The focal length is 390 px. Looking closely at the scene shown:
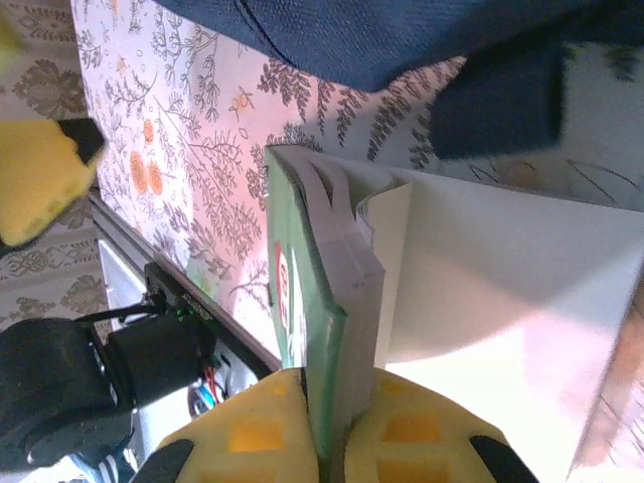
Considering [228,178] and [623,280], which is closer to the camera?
[623,280]

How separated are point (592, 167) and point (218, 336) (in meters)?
0.26

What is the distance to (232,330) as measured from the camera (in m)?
0.29

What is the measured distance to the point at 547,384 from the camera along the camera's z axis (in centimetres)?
12.5

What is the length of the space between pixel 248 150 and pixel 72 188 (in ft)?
0.29

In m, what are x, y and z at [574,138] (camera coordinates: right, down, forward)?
(0.067, -0.028, 0.104)

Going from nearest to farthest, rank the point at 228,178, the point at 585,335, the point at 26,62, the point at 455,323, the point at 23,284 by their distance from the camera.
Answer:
1. the point at 585,335
2. the point at 455,323
3. the point at 228,178
4. the point at 26,62
5. the point at 23,284

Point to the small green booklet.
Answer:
[302,292]

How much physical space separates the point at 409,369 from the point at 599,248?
9.0 cm

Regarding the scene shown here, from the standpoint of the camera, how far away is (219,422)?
0.220 feet

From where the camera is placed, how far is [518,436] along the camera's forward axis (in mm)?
136

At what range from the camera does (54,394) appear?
0.23 m

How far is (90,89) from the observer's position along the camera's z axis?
0.41 meters

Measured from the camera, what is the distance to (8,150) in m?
0.17

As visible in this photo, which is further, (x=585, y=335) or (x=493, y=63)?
(x=585, y=335)

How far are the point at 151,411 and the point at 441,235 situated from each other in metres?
0.52

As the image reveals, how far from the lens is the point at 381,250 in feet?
0.46

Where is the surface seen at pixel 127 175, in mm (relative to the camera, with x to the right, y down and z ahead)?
(-196, -65, 387)
